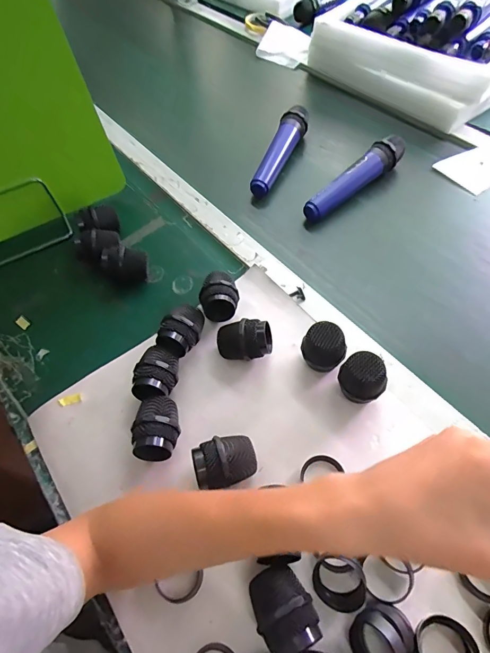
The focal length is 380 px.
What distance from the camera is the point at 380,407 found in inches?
16.23

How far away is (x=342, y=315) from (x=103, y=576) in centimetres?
37.0

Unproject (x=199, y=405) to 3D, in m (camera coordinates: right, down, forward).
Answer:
(-0.051, 0.089, 0.426)

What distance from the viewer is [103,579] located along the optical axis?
0.966ft

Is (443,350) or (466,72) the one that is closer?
(443,350)

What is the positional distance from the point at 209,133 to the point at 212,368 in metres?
0.791

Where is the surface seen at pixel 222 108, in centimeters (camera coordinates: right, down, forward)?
(-5.9, -58.5, 102.4)

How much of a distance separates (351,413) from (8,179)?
1.808 ft

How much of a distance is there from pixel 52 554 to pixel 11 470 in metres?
0.768

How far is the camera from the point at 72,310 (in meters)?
0.516

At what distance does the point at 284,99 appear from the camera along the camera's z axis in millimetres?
1066

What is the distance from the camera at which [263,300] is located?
498 mm

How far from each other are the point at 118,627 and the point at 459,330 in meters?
0.478

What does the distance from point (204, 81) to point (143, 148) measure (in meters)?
0.442

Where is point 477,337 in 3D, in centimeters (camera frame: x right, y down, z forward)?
(28.4, 1.4, 46.6)

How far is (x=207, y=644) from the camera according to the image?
32.5 cm

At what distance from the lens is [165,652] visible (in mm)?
327

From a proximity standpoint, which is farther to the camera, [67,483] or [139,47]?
[139,47]

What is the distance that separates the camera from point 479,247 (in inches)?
21.19

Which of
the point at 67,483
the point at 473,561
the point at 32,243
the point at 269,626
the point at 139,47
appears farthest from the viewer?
the point at 139,47

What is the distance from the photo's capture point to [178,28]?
1022 mm

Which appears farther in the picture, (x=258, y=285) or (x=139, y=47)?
(x=139, y=47)

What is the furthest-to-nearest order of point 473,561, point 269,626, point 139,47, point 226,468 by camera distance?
1. point 139,47
2. point 226,468
3. point 269,626
4. point 473,561
